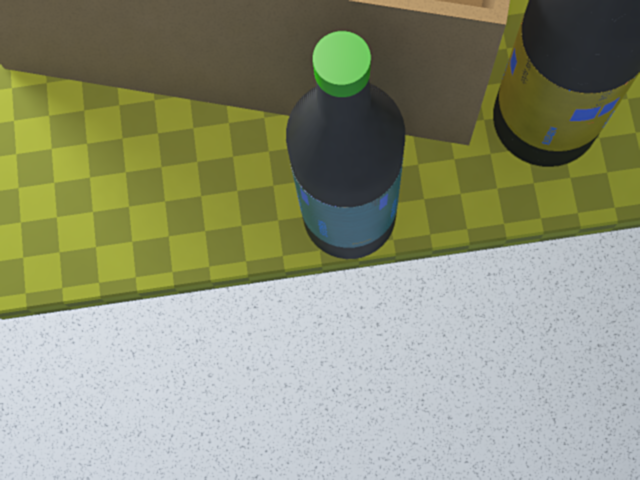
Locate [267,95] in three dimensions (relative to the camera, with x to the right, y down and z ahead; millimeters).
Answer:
(-42, -115, 801)

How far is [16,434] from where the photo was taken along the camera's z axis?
1.71 m

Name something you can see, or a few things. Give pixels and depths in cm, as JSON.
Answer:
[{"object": "bottle", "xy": [346, 152], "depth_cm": 59.6}]

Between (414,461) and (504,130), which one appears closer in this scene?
(504,130)

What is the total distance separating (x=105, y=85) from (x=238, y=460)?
0.98 m

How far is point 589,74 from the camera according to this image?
63.8 centimetres

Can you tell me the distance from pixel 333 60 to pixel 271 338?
124.5cm

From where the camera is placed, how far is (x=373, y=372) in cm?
171.4

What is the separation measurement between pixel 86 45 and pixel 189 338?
1.02 m

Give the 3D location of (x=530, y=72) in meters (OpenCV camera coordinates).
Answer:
(0.143, -0.114, 0.684)

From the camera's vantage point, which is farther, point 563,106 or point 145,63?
point 145,63

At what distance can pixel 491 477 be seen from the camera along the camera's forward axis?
1.66 meters

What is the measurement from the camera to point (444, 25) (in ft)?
2.06

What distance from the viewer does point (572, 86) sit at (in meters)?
0.66

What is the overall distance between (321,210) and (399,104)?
0.13 m

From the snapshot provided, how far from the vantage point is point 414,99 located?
2.467ft

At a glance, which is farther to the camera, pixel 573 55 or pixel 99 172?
pixel 99 172

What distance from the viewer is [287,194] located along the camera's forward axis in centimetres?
82.1
